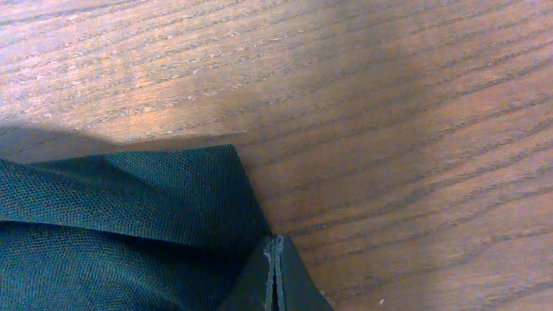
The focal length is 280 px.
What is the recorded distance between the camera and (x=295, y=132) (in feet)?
0.34

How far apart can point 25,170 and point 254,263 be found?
3.67 inches

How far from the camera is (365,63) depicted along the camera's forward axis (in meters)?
0.10

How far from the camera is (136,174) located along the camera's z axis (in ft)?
0.35

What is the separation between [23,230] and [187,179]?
0.07 meters

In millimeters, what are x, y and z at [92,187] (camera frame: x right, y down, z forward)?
(-66, 12, 102)

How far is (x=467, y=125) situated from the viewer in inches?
3.90

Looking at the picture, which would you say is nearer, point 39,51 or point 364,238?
point 364,238

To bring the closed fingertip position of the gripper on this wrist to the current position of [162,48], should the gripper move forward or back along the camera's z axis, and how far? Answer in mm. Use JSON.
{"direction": "forward", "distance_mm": 18}

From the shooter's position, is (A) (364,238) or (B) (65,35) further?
(B) (65,35)

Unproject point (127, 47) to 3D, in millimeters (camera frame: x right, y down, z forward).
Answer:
(-60, -44, 115)

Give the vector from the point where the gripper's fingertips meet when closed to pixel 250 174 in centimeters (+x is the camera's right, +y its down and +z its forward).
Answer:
(-0.9, -2.7, 0.9)

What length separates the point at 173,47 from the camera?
0.370 ft

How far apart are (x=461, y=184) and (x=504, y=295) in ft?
0.12

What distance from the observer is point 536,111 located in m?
0.10

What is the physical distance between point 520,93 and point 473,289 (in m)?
0.07

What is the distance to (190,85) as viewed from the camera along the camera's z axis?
110 mm

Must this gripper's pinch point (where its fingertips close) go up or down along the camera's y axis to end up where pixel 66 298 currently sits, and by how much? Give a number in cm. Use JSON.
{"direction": "down", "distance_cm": 1.8}

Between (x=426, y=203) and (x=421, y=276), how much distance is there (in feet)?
0.08

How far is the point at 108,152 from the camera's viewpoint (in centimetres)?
11.0

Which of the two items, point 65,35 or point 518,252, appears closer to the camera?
point 518,252

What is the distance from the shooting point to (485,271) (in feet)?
0.30

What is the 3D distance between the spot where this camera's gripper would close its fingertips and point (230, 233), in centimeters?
1.8

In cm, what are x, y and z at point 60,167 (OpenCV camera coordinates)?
(-8.3, 0.5, 10.9)

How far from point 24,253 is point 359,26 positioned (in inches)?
5.97
